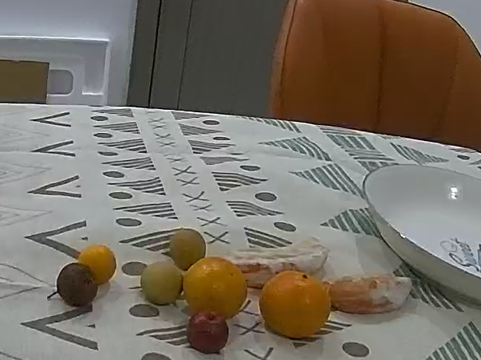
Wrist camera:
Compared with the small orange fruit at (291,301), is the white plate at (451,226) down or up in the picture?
up
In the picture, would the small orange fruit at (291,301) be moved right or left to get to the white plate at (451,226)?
right
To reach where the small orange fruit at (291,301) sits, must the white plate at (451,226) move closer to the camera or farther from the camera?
closer
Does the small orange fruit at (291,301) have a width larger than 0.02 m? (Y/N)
Y
